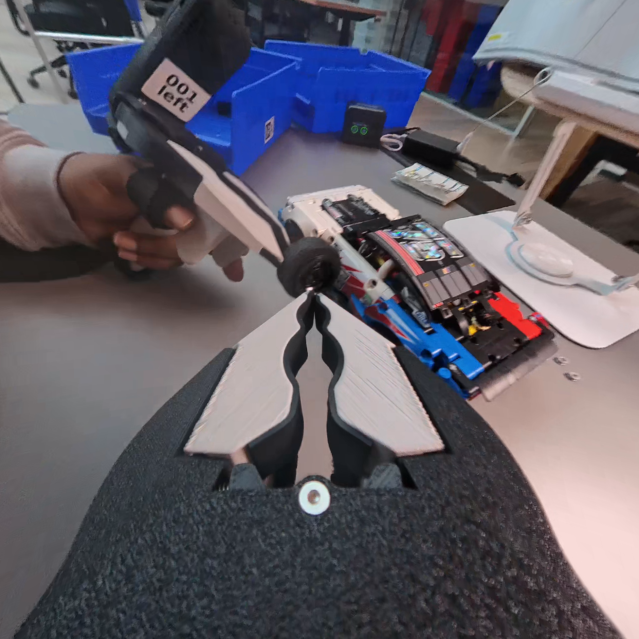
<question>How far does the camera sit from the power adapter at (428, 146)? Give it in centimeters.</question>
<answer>roughly 52 centimeters</answer>
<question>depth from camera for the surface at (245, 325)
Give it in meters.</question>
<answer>roughly 0.24 meters</answer>
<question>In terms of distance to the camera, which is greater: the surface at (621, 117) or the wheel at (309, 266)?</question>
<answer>the surface at (621, 117)</answer>
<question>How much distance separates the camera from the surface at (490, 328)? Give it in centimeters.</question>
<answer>roughly 21 centimeters</answer>
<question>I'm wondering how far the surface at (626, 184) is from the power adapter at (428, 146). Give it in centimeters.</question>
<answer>roughly 362 centimeters</answer>
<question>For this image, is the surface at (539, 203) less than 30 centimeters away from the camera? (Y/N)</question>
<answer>N</answer>
